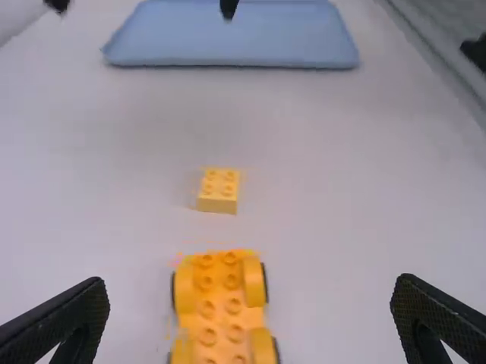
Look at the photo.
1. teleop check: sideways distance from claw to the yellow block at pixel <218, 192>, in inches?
left: 1.1 inches
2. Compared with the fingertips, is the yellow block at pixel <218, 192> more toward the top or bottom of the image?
top
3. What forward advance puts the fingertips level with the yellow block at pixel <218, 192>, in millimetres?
151 millimetres
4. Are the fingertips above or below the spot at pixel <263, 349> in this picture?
above
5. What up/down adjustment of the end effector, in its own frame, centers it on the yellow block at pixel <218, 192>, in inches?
down: 1.7 inches
